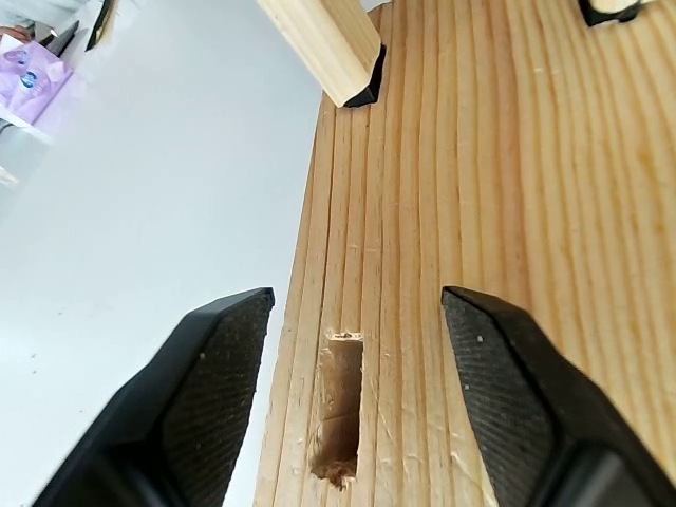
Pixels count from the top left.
How far does pixel column 514, row 130 lie from the point of view of this shot?
[A] 3.1 cm [B] 12.0 cm [C] 1.5 cm [D] 6.1 cm
[B]
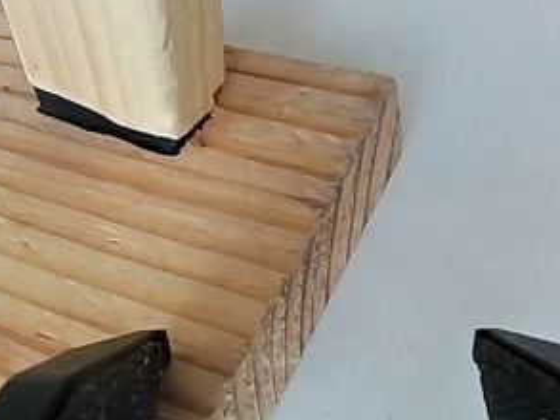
How far does pixel column 20, row 184 lie from the point of view of this shot?
[A] 12.8 cm [B] 45.4 cm [C] 85.7 cm [D] 24.1 cm
[A]
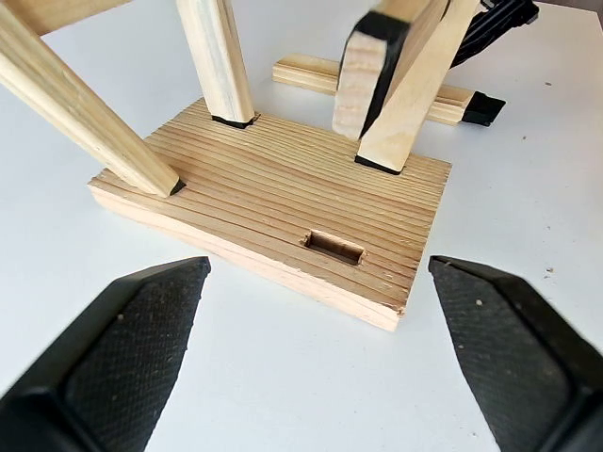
How far does pixel column 182, row 284 lie from the point of view of this shot?
[A] 4.9 cm [B] 3.0 cm [C] 8.2 cm
[C]
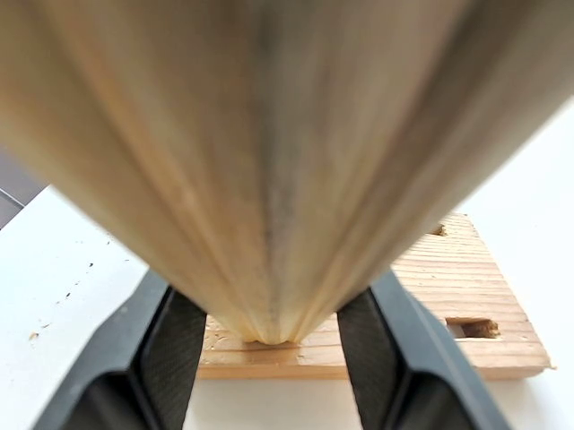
How far does pixel column 251, row 353 lie from the point of view of this shot?
[A] 91.9 cm [B] 11.0 cm [C] 22.4 cm [D] 45.3 cm
[B]
